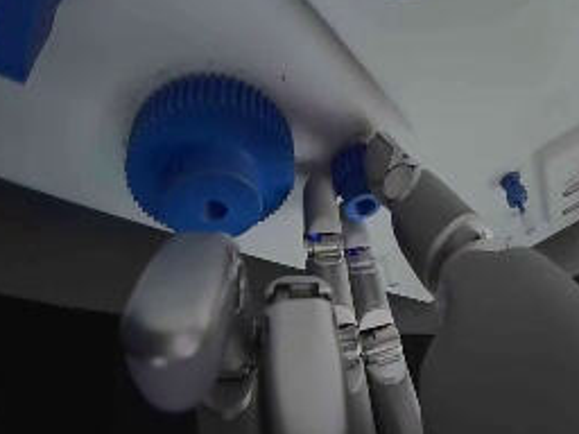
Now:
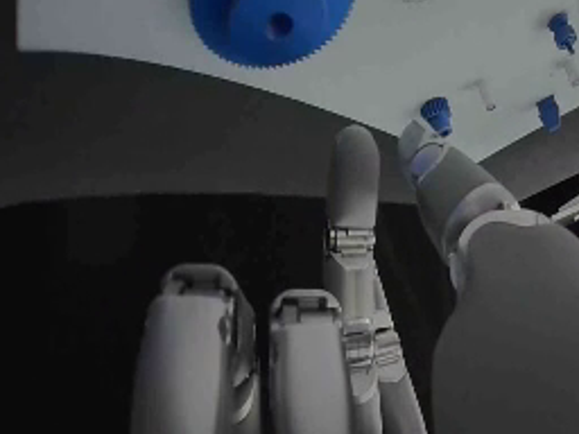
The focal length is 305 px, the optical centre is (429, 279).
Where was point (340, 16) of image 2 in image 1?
[278, 197]
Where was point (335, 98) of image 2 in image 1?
[285, 253]
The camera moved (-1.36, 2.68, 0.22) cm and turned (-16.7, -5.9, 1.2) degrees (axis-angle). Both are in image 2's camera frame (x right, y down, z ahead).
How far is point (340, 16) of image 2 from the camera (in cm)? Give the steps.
Same point in image 1: (278, 197)
Lens distortion: too large to triangulate
Estimated depth ≈ 9.9 cm
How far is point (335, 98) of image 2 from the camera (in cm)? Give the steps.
Same point in image 1: (285, 253)
Lens distortion: too large to triangulate
Estimated depth ≈ 16.7 cm
